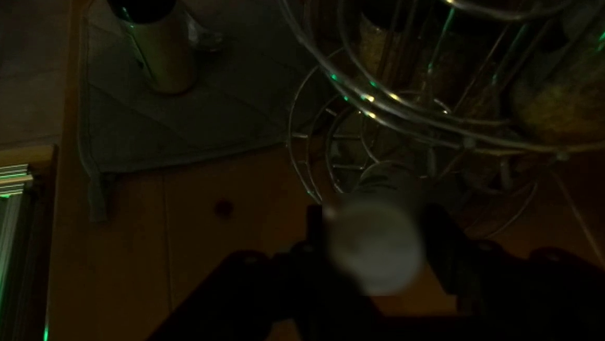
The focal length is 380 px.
Can you tell how far the spot at pixel 141,209 is from the camera? 28.5 cm
How far is the dark-lidded jar seen at 163,57 from me, looking through this camera? 28.9 cm
The dark-lidded jar seen at 163,57 and the grey mat seen at 179,131: distance? 5.7 cm
Based on this photo, what's the distance between the spot at pixel 197,61 and the spot at pixel 467,215? 25.7 cm
How far from the camera would you say the grey mat seen at 179,131 is? 31.1 cm
Which of the two, the spot at pixel 265,9 or the spot at pixel 393,122, is further from the camera? the spot at pixel 265,9
